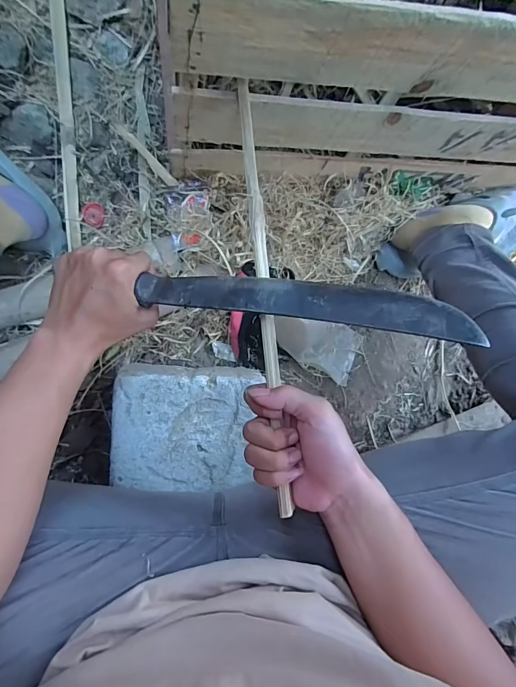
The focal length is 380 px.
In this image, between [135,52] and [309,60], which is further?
[135,52]

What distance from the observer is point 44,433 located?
30.7 cm

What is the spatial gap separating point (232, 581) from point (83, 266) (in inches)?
11.72

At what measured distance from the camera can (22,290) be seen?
1.611 ft

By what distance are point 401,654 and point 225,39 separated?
50.9 cm

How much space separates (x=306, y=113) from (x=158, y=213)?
10.04 inches

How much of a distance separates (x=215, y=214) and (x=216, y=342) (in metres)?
0.192

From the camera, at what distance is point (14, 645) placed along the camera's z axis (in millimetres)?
287

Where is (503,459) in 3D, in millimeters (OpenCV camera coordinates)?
(223, 105, 342)

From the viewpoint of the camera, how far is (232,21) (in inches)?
11.42

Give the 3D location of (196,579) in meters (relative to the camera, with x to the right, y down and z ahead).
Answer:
(-0.051, 0.196, 0.314)

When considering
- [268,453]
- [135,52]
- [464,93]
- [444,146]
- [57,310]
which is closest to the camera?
[268,453]

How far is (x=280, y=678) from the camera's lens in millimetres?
226

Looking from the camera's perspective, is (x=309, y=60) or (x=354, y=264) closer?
(x=309, y=60)

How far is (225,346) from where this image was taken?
1.929 ft

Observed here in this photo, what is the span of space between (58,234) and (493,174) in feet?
2.228

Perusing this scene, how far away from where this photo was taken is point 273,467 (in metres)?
0.306

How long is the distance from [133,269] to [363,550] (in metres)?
0.309

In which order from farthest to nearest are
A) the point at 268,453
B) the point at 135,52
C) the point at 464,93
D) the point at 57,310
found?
the point at 135,52 > the point at 464,93 > the point at 57,310 > the point at 268,453

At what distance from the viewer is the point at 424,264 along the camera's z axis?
560mm

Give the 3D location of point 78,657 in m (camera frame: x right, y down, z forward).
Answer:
(-0.136, 0.237, 0.284)

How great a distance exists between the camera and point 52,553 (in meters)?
0.308
